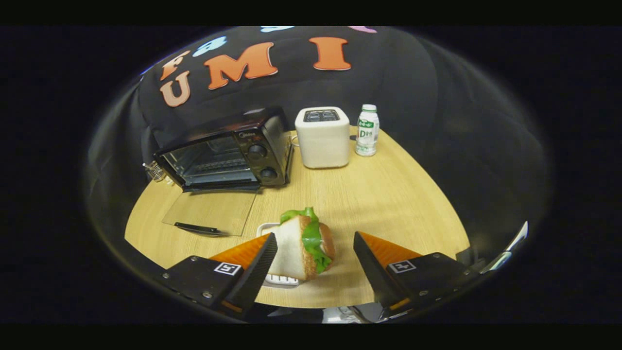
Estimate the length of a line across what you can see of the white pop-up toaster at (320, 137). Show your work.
Real size: about 11.4 cm
Edges: (298, 139), (349, 136)
Size in the image = sqrt((349 - 298)^2 + (139 - 136)^2) = 51 px
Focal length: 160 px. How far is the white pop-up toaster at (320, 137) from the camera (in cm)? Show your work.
Depth = focal length * real size / size in the image = 160 * 11.4 / 51 = 35.8 cm
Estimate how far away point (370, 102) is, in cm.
62.7
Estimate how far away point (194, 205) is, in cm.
35.4
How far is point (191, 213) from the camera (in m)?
0.34
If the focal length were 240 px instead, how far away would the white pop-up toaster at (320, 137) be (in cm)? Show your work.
Depth = focal length * real size / size in the image = 240 * 11.4 / 51 = 53.6 cm
